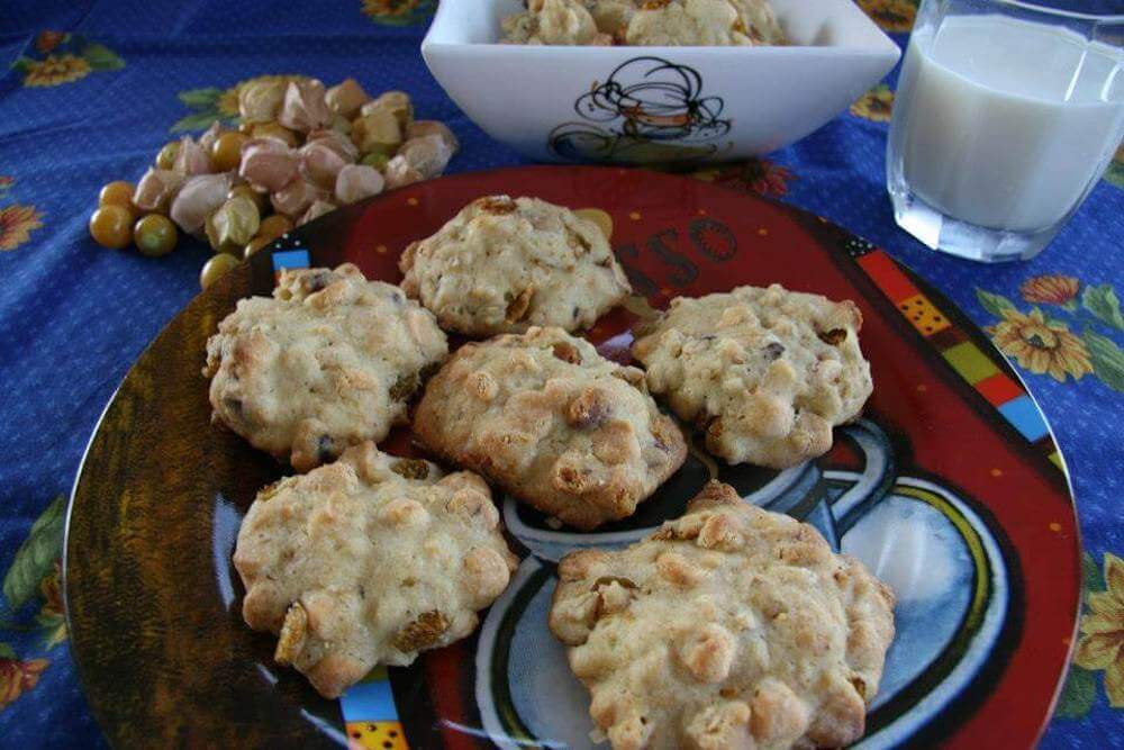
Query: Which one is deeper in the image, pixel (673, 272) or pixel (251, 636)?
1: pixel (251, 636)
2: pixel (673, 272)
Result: 2
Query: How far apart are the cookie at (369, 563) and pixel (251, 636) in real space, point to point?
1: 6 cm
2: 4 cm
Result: 2
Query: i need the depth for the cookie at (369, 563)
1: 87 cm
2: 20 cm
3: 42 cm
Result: 3
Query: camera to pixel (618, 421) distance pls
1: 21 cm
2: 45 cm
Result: 2
